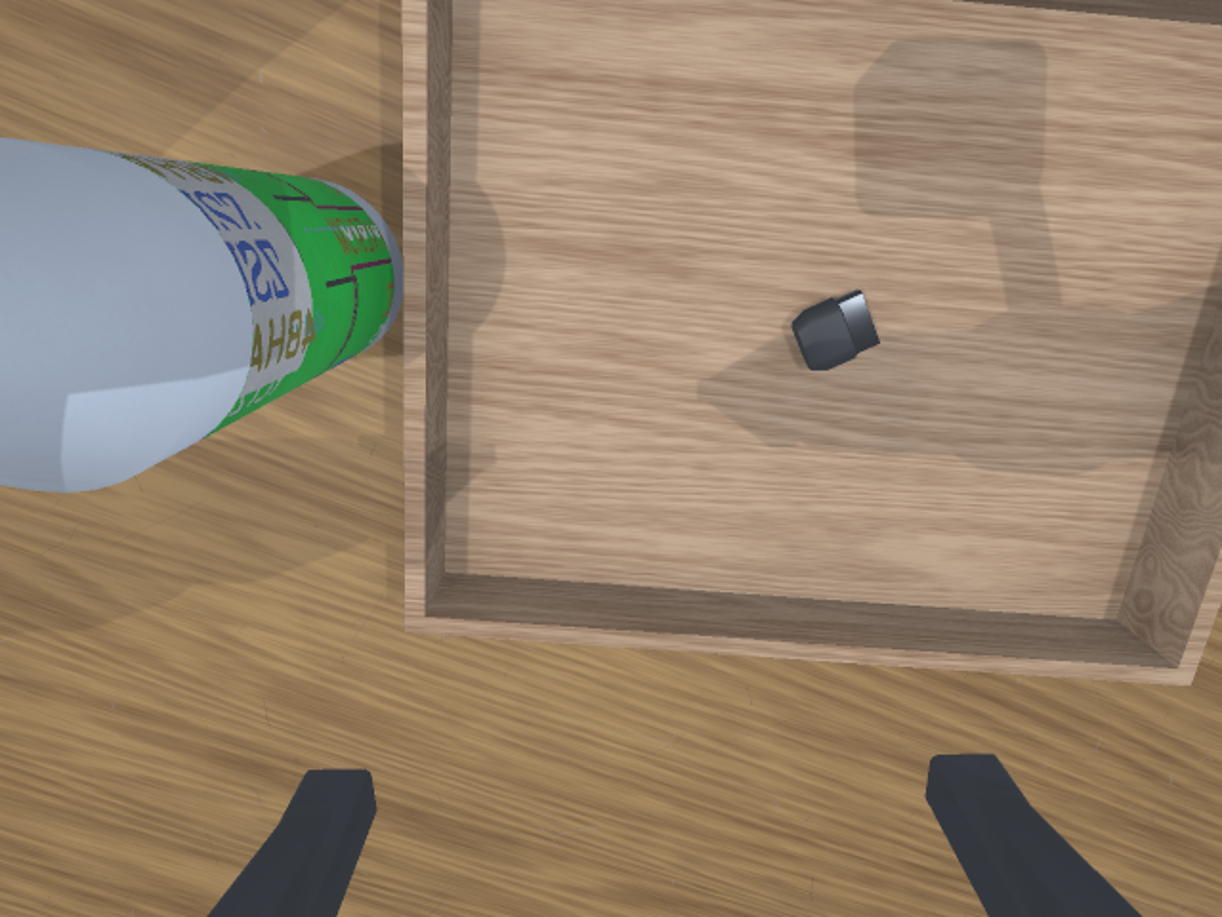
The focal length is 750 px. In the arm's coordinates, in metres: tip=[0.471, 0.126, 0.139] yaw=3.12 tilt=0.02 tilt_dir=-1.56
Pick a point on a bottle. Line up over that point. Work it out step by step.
Bottle: at (168, 302)
Where the gripper would land: (621, 390)
Offset right in the picture ~ -0.086 m
Offset up in the picture ~ 0.055 m
Picture right, in the arm's axes = (cos(yaw), sin(yaw)) = (cos(3.12), sin(3.12)) = (-1.000, 0.022)
Picture up, in the arm's axes = (-sin(yaw), cos(yaw)) = (-0.022, -1.000)
Move = offset right * picture right + offset up * picture up = -0.086 * (-1.000, 0.022) + 0.055 * (-0.022, -1.000) = (0.085, -0.057) m
New position = tip + move = (0.471, 0.126) + (0.085, -0.057) = (0.556, 0.069) m
Length of the move = sqrt(0.085**2 + (-0.057)**2) = 0.102 m
Already lined up (within 0.02 m)? 0.102 >= 0.02, so no
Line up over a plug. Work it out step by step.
Plug: at (835, 331)
Where the gripper would land: (621, 390)
Offset right in the picture ~ 0.083 m
Offset up in the picture ~ 0.024 m
Picture right, in the arm's axes = (cos(yaw), sin(yaw)) = (cos(3.12), sin(3.12)) = (-1.000, 0.022)
Picture up, in the arm's axes = (-sin(yaw), cos(yaw)) = (-0.022, -1.000)
Move = offset right * picture right + offset up * picture up = 0.083 * (-1.000, 0.022) + 0.024 * (-0.022, -1.000) = (-0.084, -0.022) m
New position = tip + move = (0.471, 0.126) + (-0.084, -0.022) = (0.387, 0.104) m
Length of the move = sqrt((-0.084)**2 + (-0.022)**2) = 0.087 m
Already lined up (within 0.02 m)? 0.087 >= 0.02, so no
